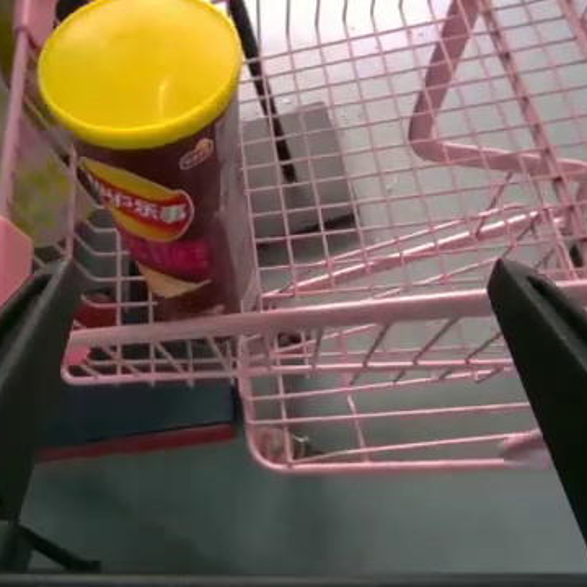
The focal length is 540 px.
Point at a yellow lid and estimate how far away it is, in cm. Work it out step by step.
Position in the image: (139, 56)
Endpoints: (39, 75), (238, 75)
Apparent size = 238 - 39 = 199 px
Physical size: about 6.7 cm
Depth = focal length * physical size / apparent size = 540 * 6.7 / 199 = 18.2 cm
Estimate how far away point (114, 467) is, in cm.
94.6
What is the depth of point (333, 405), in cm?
92.7
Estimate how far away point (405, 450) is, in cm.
86.1
